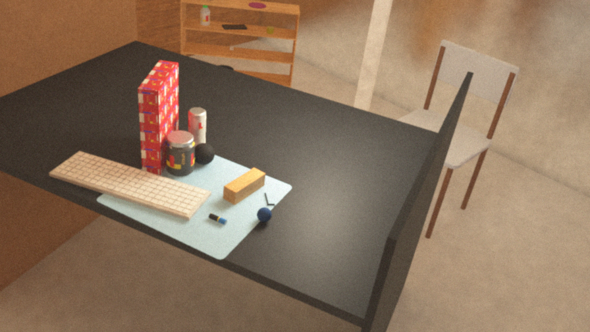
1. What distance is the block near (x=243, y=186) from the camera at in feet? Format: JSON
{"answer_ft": 4.8}
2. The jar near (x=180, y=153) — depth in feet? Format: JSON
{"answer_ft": 4.9}
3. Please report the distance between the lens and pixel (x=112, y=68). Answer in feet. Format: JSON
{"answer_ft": 6.8}
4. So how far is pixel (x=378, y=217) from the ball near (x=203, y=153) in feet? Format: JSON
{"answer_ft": 1.8}
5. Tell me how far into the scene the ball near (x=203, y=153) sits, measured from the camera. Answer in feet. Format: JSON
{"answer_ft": 5.1}
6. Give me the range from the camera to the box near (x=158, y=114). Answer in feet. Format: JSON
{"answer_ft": 4.6}
